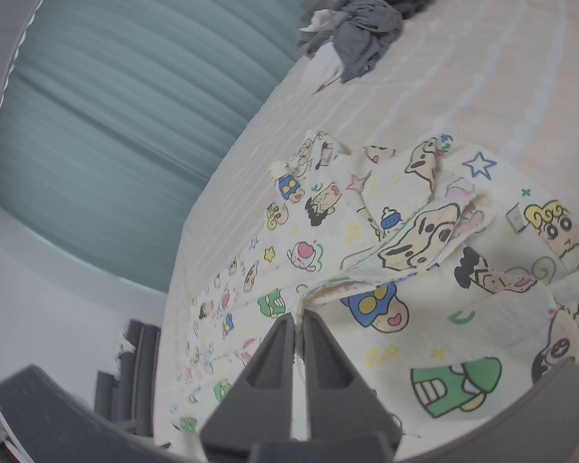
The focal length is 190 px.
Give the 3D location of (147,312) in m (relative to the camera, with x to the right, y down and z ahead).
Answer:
(-1.608, 0.954, 1.828)

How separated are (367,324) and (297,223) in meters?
0.169

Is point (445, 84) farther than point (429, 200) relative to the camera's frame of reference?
Yes

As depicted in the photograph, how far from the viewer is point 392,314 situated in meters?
0.121

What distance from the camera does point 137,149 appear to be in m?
1.181

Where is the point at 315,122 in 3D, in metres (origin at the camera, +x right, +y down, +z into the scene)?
(0.055, -0.231, 0.370)

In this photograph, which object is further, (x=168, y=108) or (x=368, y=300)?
(x=168, y=108)

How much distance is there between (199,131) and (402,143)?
151.0 cm

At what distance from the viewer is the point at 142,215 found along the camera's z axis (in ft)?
4.934

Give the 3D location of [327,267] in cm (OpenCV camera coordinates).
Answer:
(4.1, 4.0, 20.5)

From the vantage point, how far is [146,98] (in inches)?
39.33

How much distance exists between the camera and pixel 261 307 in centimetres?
25.3

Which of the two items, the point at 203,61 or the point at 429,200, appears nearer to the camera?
the point at 429,200

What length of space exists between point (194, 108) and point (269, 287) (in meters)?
1.485

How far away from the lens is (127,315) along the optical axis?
1633mm

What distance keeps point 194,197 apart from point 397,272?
173.7 centimetres

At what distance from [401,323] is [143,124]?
1751 millimetres

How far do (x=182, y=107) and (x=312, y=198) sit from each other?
1.467 metres

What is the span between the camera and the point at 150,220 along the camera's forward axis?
5.130 ft

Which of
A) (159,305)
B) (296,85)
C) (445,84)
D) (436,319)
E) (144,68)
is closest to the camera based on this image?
(436,319)

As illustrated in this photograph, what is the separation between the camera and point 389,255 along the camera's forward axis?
4.53 inches

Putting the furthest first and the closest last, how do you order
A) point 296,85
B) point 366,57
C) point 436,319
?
point 296,85 → point 366,57 → point 436,319

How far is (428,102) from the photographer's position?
0.166 metres
